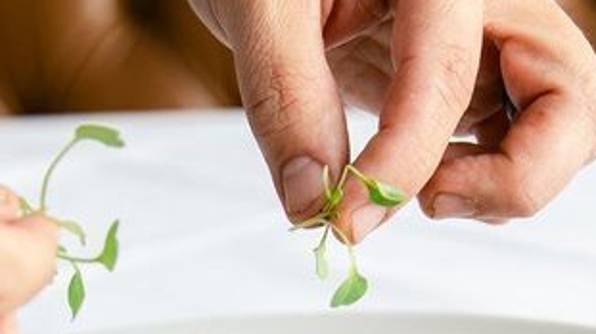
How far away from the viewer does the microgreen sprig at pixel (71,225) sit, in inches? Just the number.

23.0

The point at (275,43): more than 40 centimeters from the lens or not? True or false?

True.

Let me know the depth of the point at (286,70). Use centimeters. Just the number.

65.1

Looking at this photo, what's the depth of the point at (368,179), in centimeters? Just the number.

63.3

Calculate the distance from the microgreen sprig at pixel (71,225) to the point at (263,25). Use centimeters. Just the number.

10.7

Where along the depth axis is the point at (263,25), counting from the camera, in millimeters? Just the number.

666

